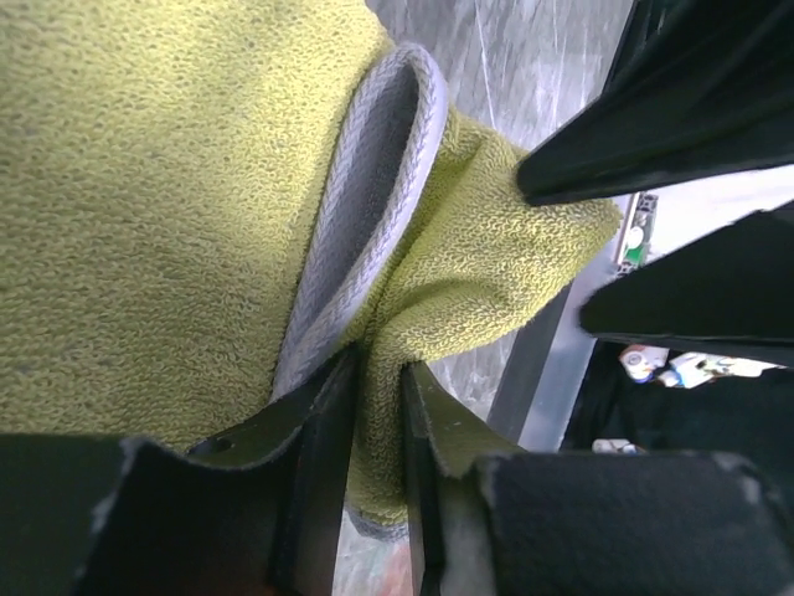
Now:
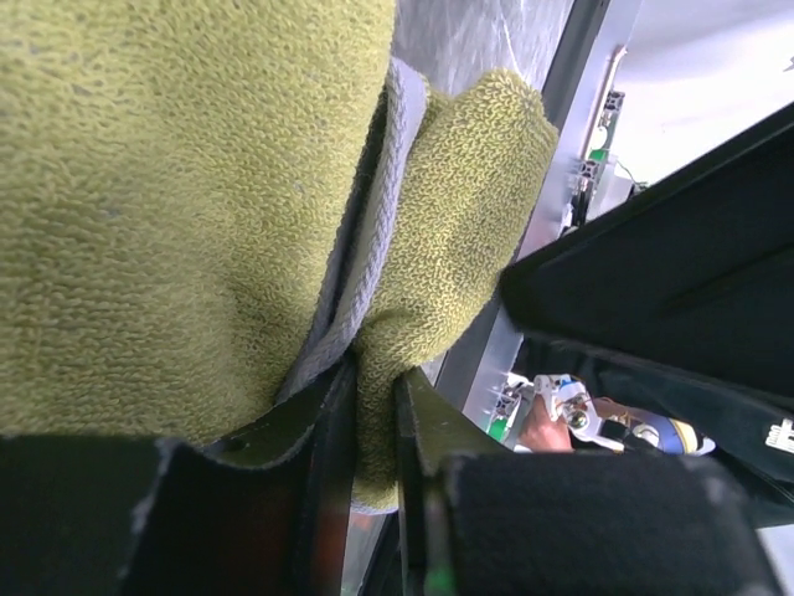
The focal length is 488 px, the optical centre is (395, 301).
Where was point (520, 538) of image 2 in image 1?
on the gripper
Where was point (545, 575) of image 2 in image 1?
on the gripper
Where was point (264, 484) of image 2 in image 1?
on the gripper
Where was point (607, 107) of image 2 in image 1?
[640, 209]
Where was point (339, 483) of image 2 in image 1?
on the gripper
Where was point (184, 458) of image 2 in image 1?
on the gripper
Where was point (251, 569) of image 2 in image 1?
on the gripper
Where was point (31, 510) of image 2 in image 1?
on the gripper
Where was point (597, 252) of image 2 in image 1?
moved
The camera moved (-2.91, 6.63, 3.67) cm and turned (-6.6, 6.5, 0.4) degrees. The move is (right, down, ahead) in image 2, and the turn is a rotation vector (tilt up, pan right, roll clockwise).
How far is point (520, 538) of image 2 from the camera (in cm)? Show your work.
In image 1: it moves with the camera, so can't triangulate
Depth ≈ 3.0 cm
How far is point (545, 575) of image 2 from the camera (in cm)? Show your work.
In image 1: it moves with the camera, so can't triangulate
Depth ≈ 2.9 cm
